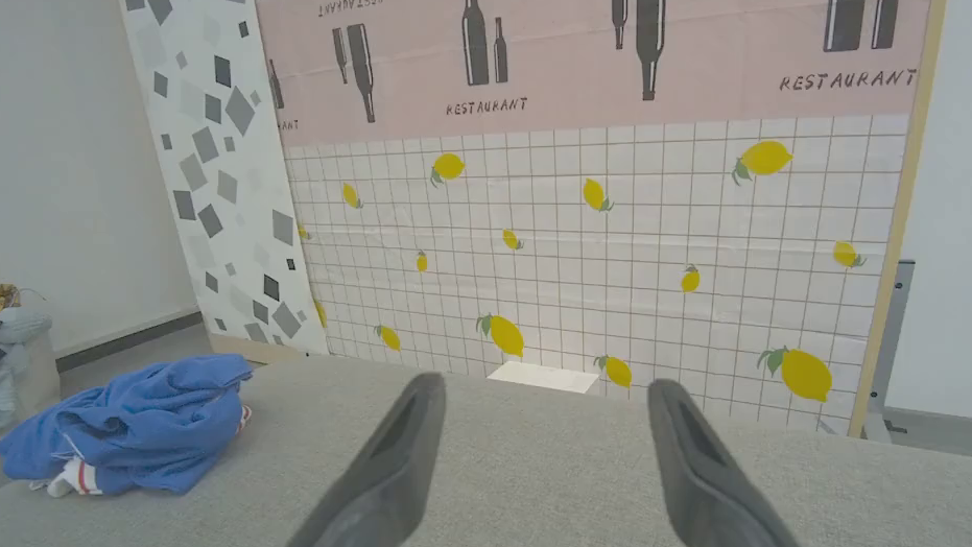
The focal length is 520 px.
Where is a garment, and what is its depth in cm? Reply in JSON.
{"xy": [133, 424], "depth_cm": 37.8}
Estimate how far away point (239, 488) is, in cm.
39.2
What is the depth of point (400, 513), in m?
0.084
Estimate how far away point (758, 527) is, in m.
0.072
